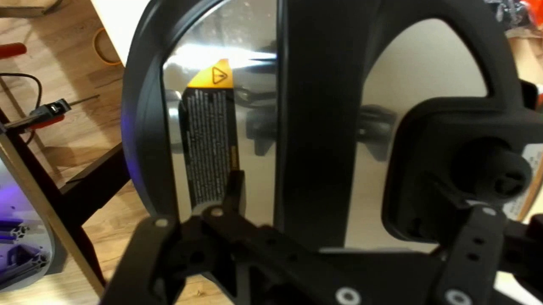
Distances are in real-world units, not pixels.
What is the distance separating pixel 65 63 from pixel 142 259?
1464 millimetres

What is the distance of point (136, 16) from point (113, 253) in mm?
1556

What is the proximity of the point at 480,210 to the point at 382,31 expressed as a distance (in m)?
0.092

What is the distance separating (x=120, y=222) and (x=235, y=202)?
163.4 centimetres

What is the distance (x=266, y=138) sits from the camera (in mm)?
181

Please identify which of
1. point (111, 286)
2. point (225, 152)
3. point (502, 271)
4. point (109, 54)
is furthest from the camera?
point (109, 54)

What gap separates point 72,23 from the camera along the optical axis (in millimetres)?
1192

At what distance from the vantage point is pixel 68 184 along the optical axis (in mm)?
662

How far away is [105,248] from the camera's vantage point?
1.620 meters

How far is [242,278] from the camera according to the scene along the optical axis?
9.7 cm

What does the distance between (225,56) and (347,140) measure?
0.079 metres

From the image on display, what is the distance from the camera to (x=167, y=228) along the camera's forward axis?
10.3cm

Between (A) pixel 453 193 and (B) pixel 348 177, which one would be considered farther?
(B) pixel 348 177

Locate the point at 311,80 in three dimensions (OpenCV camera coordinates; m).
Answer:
(0.019, -0.036, 0.154)

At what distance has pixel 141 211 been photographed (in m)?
1.510

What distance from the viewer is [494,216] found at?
11.4cm

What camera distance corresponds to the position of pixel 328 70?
152mm

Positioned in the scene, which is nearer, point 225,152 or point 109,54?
point 225,152

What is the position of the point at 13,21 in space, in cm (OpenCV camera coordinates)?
(-99.8, -50.7, 119.5)

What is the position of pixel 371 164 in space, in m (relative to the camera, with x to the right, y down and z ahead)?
(0.057, 0.007, 0.182)

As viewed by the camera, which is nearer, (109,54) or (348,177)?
(348,177)

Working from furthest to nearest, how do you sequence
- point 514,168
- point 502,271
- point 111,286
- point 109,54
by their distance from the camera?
point 109,54 → point 514,168 → point 502,271 → point 111,286

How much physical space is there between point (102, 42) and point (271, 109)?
1.294 m
